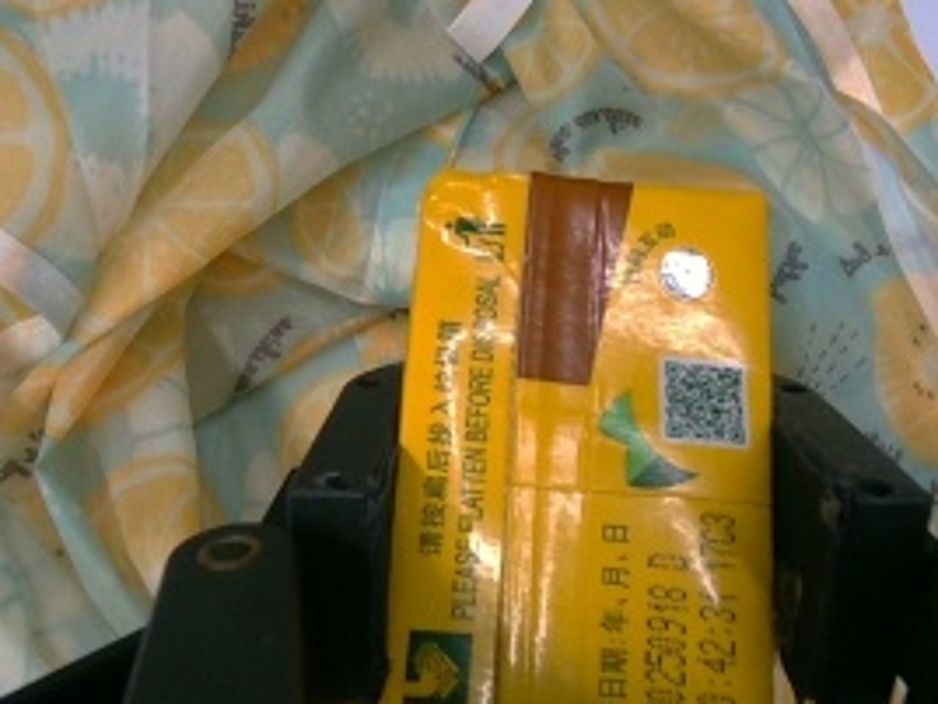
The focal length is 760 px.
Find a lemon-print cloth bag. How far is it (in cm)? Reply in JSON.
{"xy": [106, 292], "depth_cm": 13.6}
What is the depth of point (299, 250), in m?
0.17
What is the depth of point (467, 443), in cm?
8.1
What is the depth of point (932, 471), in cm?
17.5
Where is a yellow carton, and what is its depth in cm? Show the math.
Pixel: (582, 653)
Endpoints: (401, 469), (768, 484)
Size in pixels = √((768 − 401)² + (484 − 469)²) = 367 px
True size ≈ 3.9 cm
Distance = focal length × true size ÷ size in pixels = 760 × 3.9 ÷ 367 = 8.1 cm
